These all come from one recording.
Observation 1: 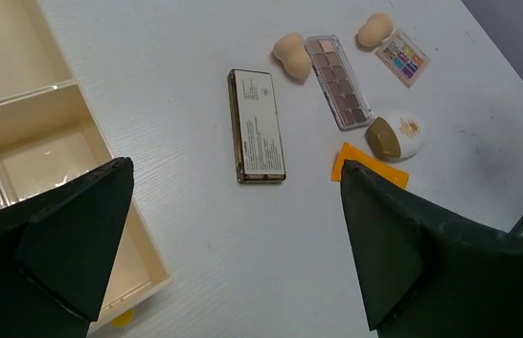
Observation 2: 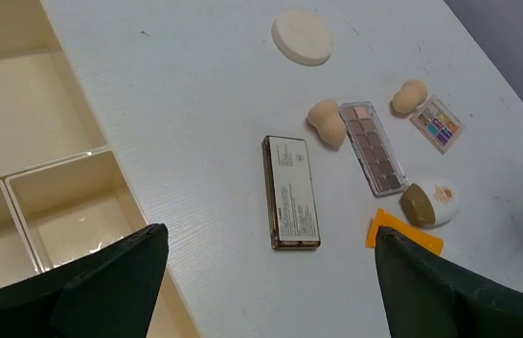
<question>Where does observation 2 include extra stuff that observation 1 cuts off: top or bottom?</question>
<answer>top</answer>
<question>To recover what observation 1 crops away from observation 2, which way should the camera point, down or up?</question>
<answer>up</answer>
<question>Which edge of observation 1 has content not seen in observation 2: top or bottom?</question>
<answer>bottom</answer>
